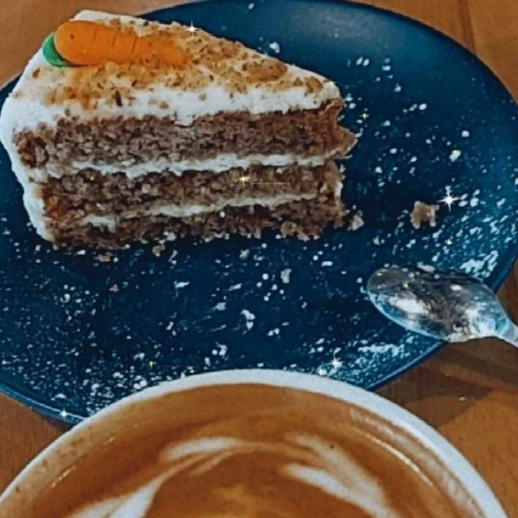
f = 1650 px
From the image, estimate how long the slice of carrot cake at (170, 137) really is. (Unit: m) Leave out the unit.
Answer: 0.113
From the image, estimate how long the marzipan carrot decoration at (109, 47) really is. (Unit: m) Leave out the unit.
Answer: 0.046
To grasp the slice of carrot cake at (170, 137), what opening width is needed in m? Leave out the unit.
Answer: 0.072
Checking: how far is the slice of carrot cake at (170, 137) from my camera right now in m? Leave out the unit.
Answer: 0.554
